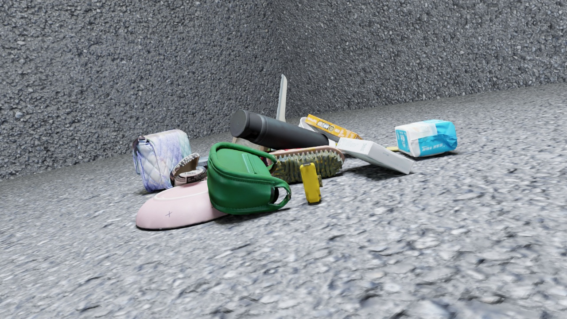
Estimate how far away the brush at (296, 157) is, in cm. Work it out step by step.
Opposite edges: (276, 167), (344, 161)
True size across the line of sight ≈ 13.1 cm
Apparent size = √((344 − 276)² + (167 − 161)²) = 68 px
Focal length ≈ 410 px
Depth = focal length × true size / apparent size = 410 × 13.1 / 68 = 79.0 cm
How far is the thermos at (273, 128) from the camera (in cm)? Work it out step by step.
Opposite edges: (231, 115), (327, 145)
True size across the line of sight ≈ 22.6 cm
Apparent size = √((327 − 231)² + (145 − 115)²) = 101 px
Depth = focal length × true size / apparent size = 410 × 22.6 / 101 = 91.7 cm
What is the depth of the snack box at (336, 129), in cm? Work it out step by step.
Opposite edges: (307, 116), (362, 139)
True size across the line of sight ≈ 14.3 cm
Apparent size = √((362 − 307)² + (139 − 116)²) = 60 px
Depth = focal length × true size / apparent size = 410 × 14.3 / 60 = 97.7 cm
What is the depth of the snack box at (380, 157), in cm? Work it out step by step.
Opposite edges: (339, 139), (411, 169)
True size across the line of sight ≈ 14.1 cm
Apparent size = √((411 − 339)² + (169 − 139)²) = 78 px
Depth = focal length × true size / apparent size = 410 × 14.1 / 78 = 74.1 cm
